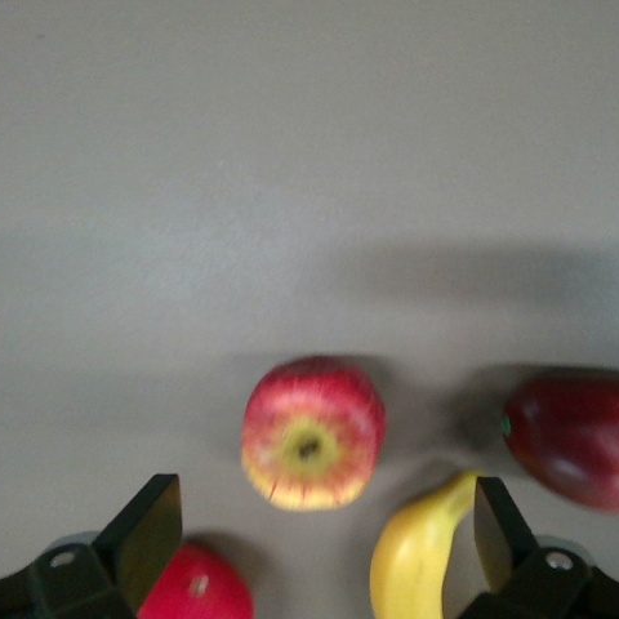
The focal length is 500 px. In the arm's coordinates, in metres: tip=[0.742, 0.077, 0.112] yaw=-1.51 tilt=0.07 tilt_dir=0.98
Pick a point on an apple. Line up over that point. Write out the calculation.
Apple: pixel (314, 433)
Spot straight below the gripper: (342, 451)
Error right in the picture ~ -0.013 m
Error up in the picture ~ 0.008 m
Picture right, in the arm's axes = (cos(yaw), sin(yaw)) = (cos(-1.51), sin(-1.51)) = (0.061, -0.998)
Picture up, in the arm's axes = (-sin(yaw), cos(yaw)) = (0.998, 0.061)
Move = error right * picture right + error up * picture up = -0.013 * (0.061, -0.998) + 0.008 * (0.998, 0.061) = (0.007, 0.013) m
New position = tip + move = (0.742, 0.077) + (0.007, 0.013) = (0.749, 0.090) m
Distance to move = sqrt(0.007**2 + 0.013**2) = 0.015 m
Lined up before the move (within 0.02 m)? 0.015 < 0.02, so yes
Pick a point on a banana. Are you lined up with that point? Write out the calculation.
Banana: pixel (426, 561)
Spot straight below the gripper: (342, 451)
Error right in the picture ~ 0.038 m
Error up in the picture ~ -0.068 m
Picture right, in the arm's axes = (cos(yaw), sin(yaw)) = (cos(-1.51), sin(-1.51)) = (0.061, -0.998)
Picture up, in the arm's axes = (-sin(yaw), cos(yaw)) = (0.998, 0.061)
Move = error right * picture right + error up * picture up = 0.038 * (0.061, -0.998) + (-0.068) * (0.998, 0.061) = (-0.066, -0.042) m
New position = tip + move = (0.742, 0.077) + (-0.066, -0.042) = (0.676, 0.035) m
Distance to move = sqrt((-0.066)**2 + (-0.042)**2) = 0.078 m
Lined up (within 0.02 m)? 0.078 >= 0.02, so no
